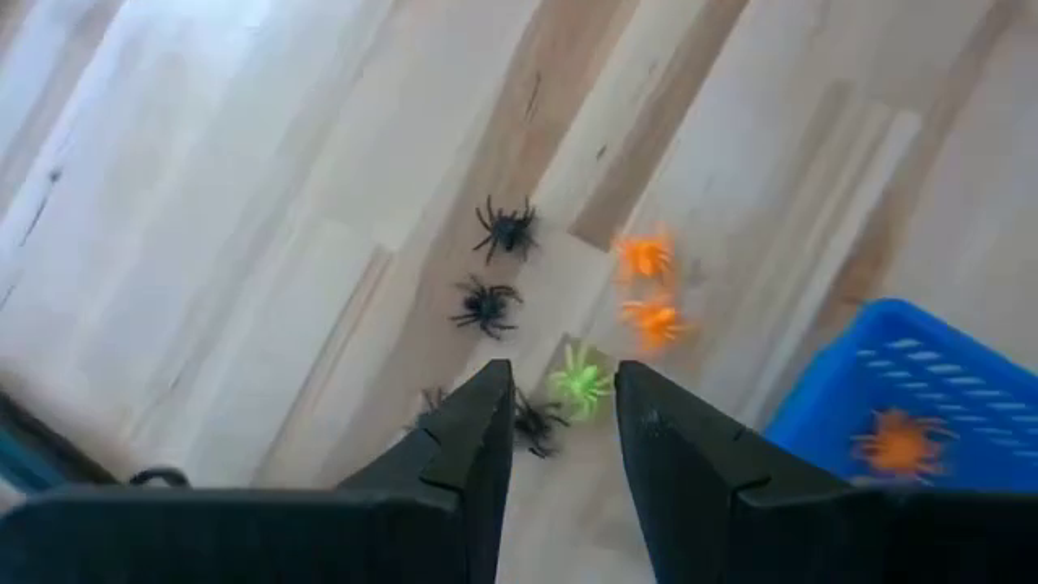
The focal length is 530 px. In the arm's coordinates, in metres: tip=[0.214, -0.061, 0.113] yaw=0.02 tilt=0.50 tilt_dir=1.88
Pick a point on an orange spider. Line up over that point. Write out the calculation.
Orange spider: pixel (899, 451)
Going straight down, the gripper lands at: (591, 376)
Gap right in the picture ≈ 0.122 m
Gap up in the picture ≈ -0.029 m
Picture right, in the arm's axes = (cos(yaw), sin(yaw)) = (cos(0.02), sin(0.02)) = (1.000, 0.020)
Picture up, in the arm's axes = (-sin(yaw), cos(yaw)) = (-0.020, 1.000)
Move = gap right · picture right + gap up · picture up = 0.122 · (1.000, 0.020) + (-0.029) · (-0.020, 1.000) = (0.123, -0.027) m
Goal = tip + move = (0.214, -0.061) + (0.123, -0.027) = (0.337, -0.088) m
Distance to move = √(0.123² + (-0.027)²) = 0.126 m
Lined up to begin with (within 0.02 m)? 0.126 ≥ 0.02, so no
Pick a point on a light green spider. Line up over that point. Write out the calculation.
Light green spider: pixel (578, 383)
Going straight down, the gripper lands at: (591, 376)
Gap right in the picture ≈ -0.005 m
Gap up in the picture ≈ -0.003 m
Picture right, in the arm's axes = (cos(yaw), sin(yaw)) = (cos(0.02), sin(0.02)) = (1.000, 0.020)
Picture up, in the arm's axes = (-sin(yaw), cos(yaw)) = (-0.020, 1.000)
Move = gap right · picture right + gap up · picture up = -0.005 · (1.000, 0.020) + (-0.003) · (-0.020, 1.000) = (-0.005, -0.003) m
Goal = tip + move = (0.214, -0.061) + (-0.005, -0.003) = (0.209, -0.064) m
Distance to move = √((-0.005)² + (-0.003)²) = 0.006 m
Lined up to begin with (within 0.02 m)? 0.006 < 0.02, so yes
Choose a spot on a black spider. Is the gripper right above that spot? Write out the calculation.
Black spider: pixel (484, 302)
Going straight down, the gripper lands at: (591, 376)
Gap right in the picture ≈ -0.048 m
Gap up in the picture ≈ 0.034 m
Picture right, in the arm's axes = (cos(yaw), sin(yaw)) = (cos(0.02), sin(0.02)) = (1.000, 0.020)
Picture up, in the arm's axes = (-sin(yaw), cos(yaw)) = (-0.020, 1.000)
Move = gap right · picture right + gap up · picture up = -0.048 · (1.000, 0.020) + 0.034 · (-0.020, 1.000) = (-0.049, 0.033) m
Goal = tip + move = (0.214, -0.061) + (-0.049, 0.033) = (0.165, -0.028) m
Distance to move = √((-0.049)² + 0.033²) = 0.059 m
Lined up (within 0.02 m)? 0.059 ≥ 0.02, so no
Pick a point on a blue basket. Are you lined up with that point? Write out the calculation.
Blue basket: pixel (902, 364)
Going straight down, the gripper lands at: (591, 376)
Gap right in the picture ≈ 0.114 m
Gap up in the picture ≈ 0.005 m
Picture right, in the arm's axes = (cos(yaw), sin(yaw)) = (cos(0.02), sin(0.02)) = (1.000, 0.020)
Picture up, in the arm's axes = (-sin(yaw), cos(yaw)) = (-0.020, 1.000)
Move = gap right · picture right + gap up · picture up = 0.114 · (1.000, 0.020) + 0.005 · (-0.020, 1.000) = (0.114, 0.007) m
Goal = tip + move = (0.214, -0.061) + (0.114, 0.007) = (0.328, -0.054) m
Distance to move = √(0.114² + 0.007²) = 0.114 m
Lined up (within 0.02 m)? 0.114 ≥ 0.02, so no
